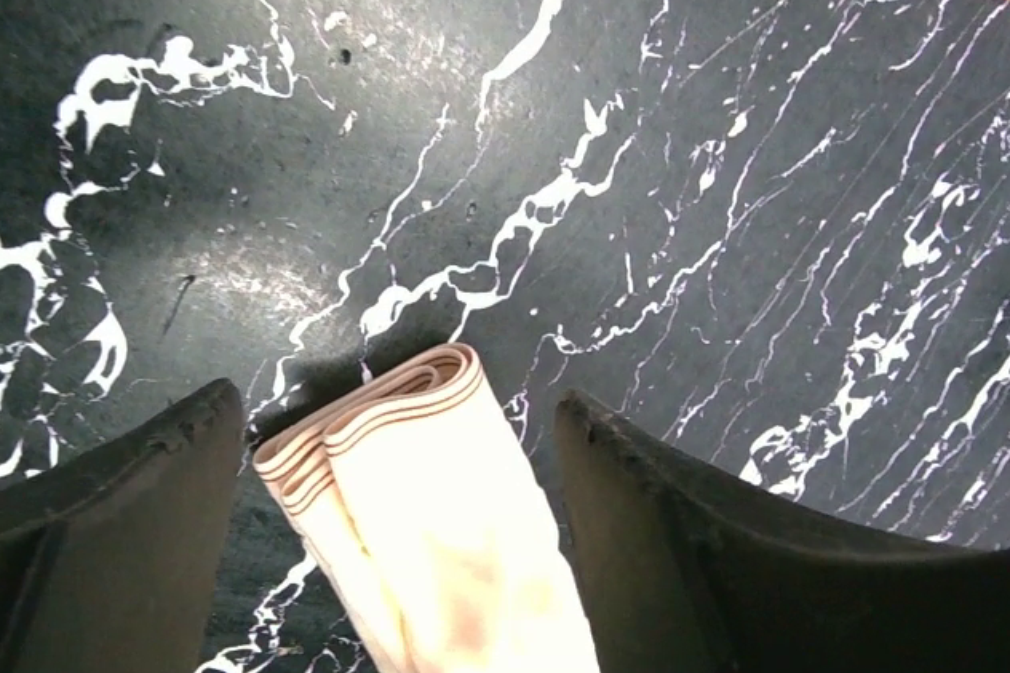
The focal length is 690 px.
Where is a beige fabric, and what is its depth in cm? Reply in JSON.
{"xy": [397, 477], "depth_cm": 23.1}
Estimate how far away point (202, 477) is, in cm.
12.3
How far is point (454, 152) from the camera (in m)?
0.220
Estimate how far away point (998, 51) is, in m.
0.281
